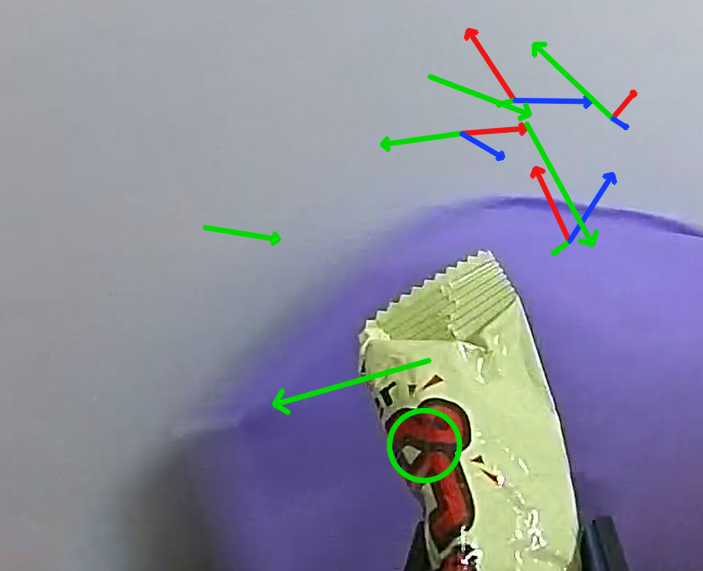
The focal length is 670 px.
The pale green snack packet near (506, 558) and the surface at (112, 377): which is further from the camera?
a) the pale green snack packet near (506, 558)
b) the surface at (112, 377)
b
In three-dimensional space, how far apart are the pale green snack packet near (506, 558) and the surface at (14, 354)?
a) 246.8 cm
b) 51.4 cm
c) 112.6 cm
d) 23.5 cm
d
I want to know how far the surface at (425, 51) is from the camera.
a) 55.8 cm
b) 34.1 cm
b
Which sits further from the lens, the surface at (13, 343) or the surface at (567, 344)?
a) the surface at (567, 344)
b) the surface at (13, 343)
a
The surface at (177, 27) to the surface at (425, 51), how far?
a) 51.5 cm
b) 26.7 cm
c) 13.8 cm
c
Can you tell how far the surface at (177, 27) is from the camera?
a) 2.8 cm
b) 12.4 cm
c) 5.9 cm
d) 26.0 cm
d
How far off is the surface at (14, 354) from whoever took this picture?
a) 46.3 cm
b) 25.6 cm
b
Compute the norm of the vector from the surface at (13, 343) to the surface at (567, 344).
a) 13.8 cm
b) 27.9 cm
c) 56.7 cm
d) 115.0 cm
b
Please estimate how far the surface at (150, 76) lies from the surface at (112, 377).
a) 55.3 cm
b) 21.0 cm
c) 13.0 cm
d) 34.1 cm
c
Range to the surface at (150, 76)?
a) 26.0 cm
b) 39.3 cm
a
